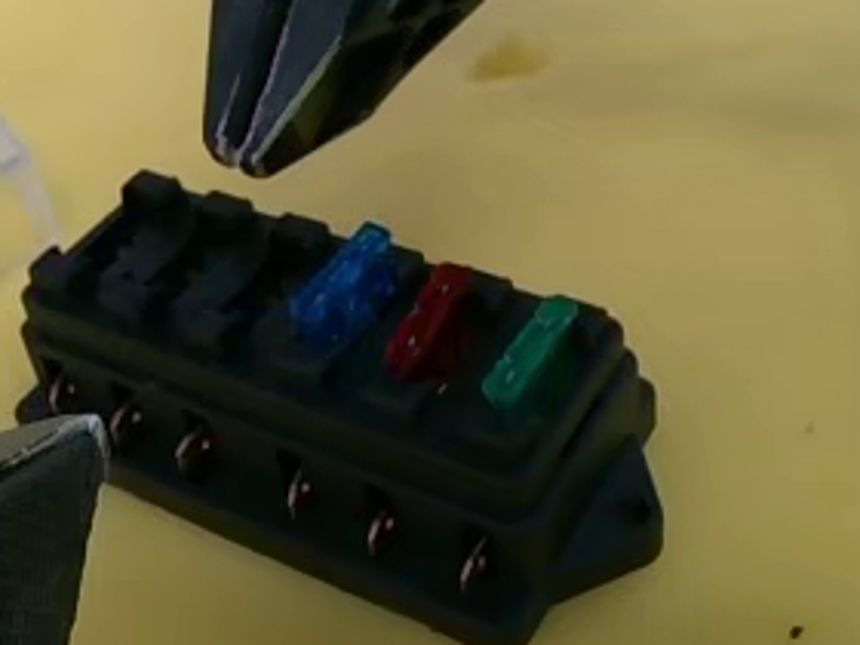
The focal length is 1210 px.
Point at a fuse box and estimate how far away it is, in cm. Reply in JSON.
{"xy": [336, 406], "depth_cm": 15.6}
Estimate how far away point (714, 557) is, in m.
0.167
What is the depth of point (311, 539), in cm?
16.6
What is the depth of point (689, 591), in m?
0.163
